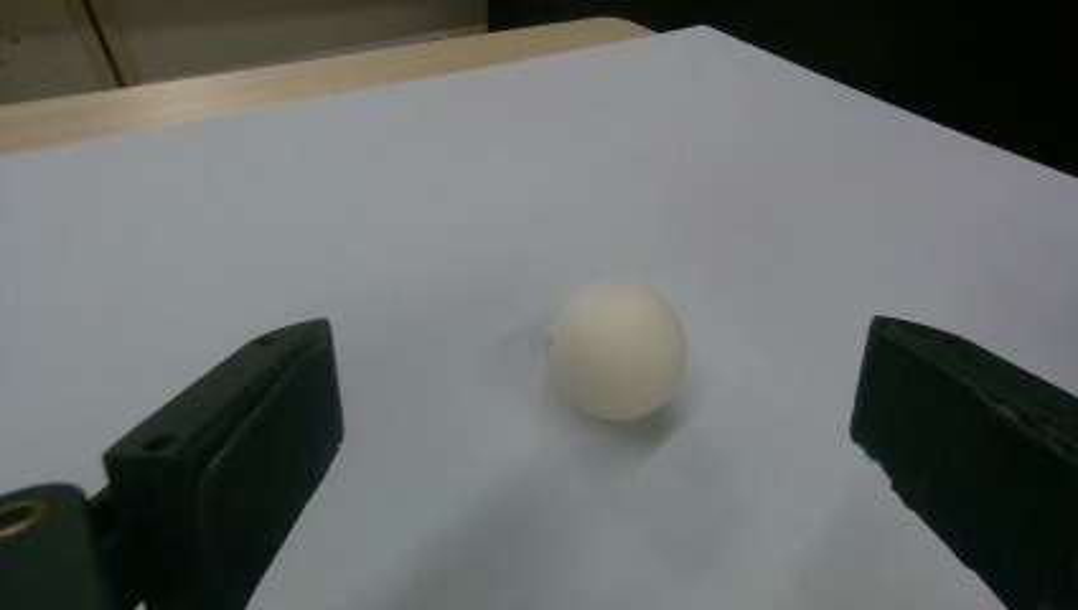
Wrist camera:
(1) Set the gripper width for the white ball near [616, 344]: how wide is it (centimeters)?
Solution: 3.7 centimeters, roughly.
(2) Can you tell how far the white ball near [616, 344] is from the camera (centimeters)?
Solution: Depth: 14.5 centimeters.
